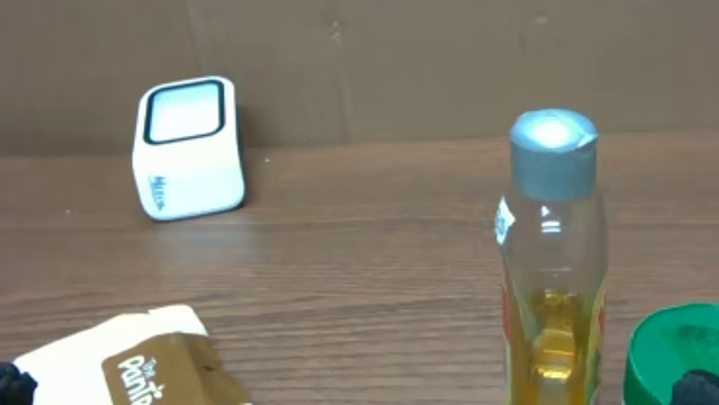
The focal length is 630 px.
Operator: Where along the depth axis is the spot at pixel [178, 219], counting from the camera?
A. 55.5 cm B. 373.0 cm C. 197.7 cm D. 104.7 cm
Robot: A. 55.5 cm
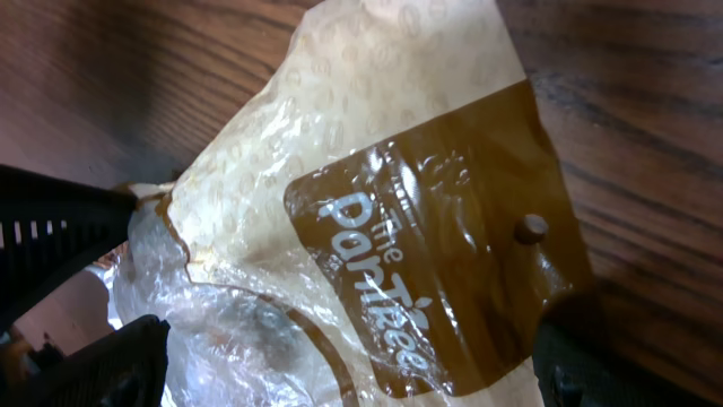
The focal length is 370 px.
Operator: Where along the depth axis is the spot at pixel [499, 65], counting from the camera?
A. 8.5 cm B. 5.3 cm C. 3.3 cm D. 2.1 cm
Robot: A. 8.5 cm
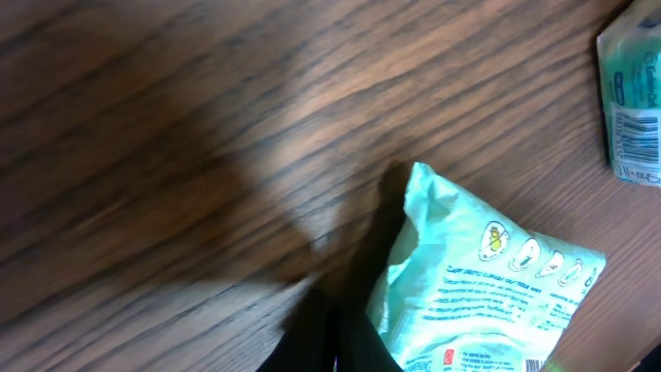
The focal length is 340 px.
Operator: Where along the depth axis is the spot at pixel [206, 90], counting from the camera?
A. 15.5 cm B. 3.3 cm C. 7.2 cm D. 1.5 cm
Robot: C. 7.2 cm
